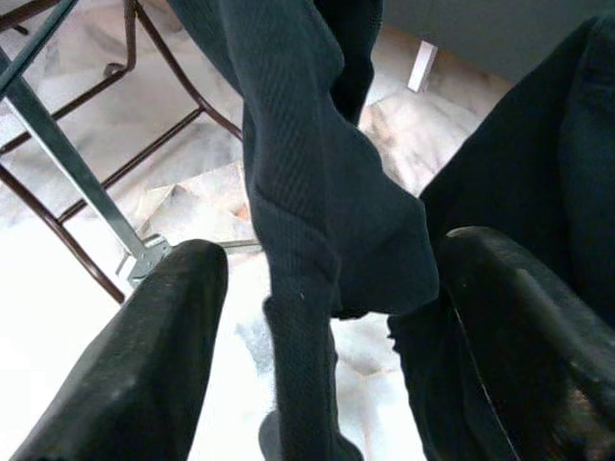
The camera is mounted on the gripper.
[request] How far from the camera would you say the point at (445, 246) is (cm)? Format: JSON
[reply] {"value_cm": 10.0}
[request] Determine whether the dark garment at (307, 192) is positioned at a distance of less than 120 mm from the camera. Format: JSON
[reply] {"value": true}
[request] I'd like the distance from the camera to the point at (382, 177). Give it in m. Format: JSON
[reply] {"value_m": 0.114}
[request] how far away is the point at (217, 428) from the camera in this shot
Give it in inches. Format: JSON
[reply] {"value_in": 28.0}
